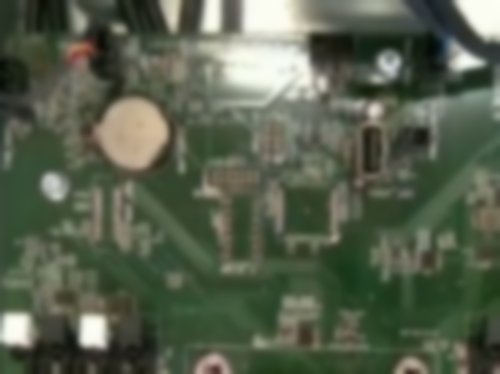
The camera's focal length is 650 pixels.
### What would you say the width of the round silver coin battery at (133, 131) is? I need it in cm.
2.1

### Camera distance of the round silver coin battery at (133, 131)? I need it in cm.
17.8

